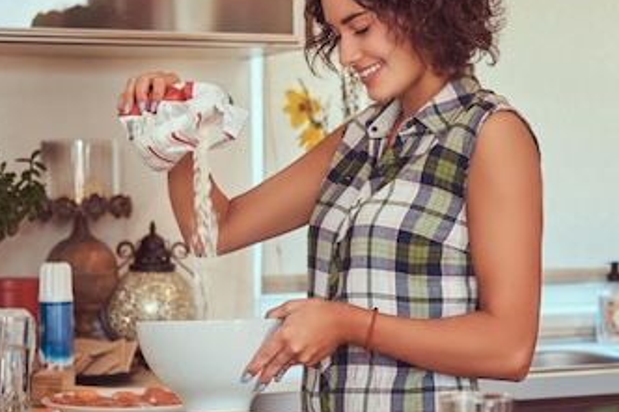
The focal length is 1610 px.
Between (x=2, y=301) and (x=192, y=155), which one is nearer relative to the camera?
(x=192, y=155)

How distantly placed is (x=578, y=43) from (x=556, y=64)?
3.3 inches

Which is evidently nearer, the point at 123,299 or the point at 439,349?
the point at 439,349

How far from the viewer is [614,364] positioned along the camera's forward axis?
3.48 m

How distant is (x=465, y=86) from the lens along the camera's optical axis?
7.56ft

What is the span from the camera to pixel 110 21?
10.8ft

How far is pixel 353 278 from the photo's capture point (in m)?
2.25

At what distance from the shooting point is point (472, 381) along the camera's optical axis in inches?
89.7

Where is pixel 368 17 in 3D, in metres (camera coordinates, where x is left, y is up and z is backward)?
(-0.08, 0.27, -2.27)

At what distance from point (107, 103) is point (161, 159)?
1349 mm

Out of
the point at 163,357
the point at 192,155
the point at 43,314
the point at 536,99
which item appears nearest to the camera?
the point at 163,357

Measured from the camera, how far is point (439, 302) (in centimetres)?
221

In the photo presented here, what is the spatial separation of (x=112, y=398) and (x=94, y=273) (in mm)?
829

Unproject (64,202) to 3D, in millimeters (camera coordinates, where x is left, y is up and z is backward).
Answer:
(538, 8, -3561)

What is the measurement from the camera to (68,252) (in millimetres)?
3487

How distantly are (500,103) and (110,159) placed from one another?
1.55m

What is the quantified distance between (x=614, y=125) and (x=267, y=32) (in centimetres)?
112

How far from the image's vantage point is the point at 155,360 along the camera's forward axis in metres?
2.05

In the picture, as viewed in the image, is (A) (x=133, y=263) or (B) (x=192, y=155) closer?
(B) (x=192, y=155)

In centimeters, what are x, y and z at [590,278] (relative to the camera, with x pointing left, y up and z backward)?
(-71, -18, -405)

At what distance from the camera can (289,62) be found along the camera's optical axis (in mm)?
3787

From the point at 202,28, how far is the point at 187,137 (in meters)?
1.09

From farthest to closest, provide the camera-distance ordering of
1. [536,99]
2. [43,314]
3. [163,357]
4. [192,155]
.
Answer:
[536,99] → [43,314] → [192,155] → [163,357]
